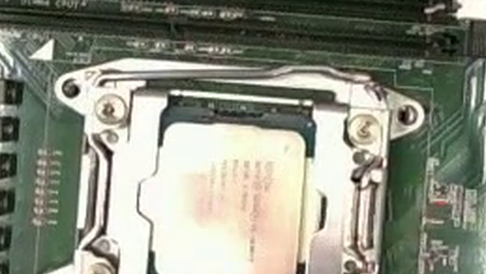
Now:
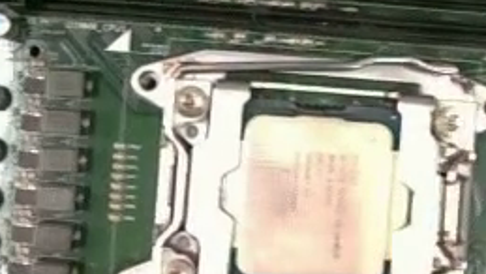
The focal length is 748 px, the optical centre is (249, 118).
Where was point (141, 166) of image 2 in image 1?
[64, 171]
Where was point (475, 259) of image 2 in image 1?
[388, 263]
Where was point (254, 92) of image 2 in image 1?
[172, 100]
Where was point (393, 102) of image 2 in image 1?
[308, 109]
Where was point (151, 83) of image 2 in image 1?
[73, 91]
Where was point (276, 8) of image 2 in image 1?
[196, 17]
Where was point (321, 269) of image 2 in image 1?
[238, 272]
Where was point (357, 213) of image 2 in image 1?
[272, 217]
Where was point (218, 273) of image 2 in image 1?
out of view
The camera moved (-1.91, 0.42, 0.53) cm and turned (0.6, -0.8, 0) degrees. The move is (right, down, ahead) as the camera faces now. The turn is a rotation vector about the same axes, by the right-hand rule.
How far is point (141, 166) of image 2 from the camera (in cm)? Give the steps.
Same point in image 1: (64, 171)
Lens distortion: small
Corrected for the turn = (64, 171) rotated by (-0.6, 0.8, 0) degrees = (75, 179)
Shift in x = 75 - 141 = -66 px
Pixels from centre = 75 - 249 = -174 px
Depth = (focal length · move right - pixels from centre · move ahead) / shift = (748 · (-1.91) - (-174) · 0.53) / (-66) = (-1428.68 - (-92.22)) / (-66) = -1336.46 / (-66) = 20.2 cm
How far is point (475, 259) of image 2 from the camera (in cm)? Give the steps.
Same point in image 1: (388, 263)
Lens distortion: small
Corrected for the turn = (388, 263) rotated by (-0.6, 0.8, 0) degrees = (399, 272)
Shift in x = 399 - 475 = -76 px
Pixels from centre = 399 - 249 = 150 px
Depth = (focal length · move right - pixels from centre · move ahead) / shift = (748 · (-1.91) - 150 · 0.53) / (-76) = (-1428.68 - 79.5) / (-76) = -1508.18 / (-76) = 19.8 cm
